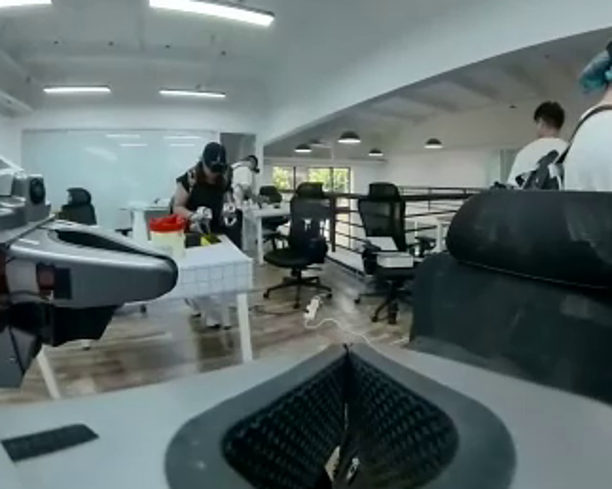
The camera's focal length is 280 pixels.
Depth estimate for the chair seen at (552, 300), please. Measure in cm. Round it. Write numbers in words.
forty centimetres
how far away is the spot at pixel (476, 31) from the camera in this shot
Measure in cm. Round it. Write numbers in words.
one hundred sixty-eight centimetres
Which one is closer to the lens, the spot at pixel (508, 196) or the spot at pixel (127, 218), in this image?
the spot at pixel (508, 196)
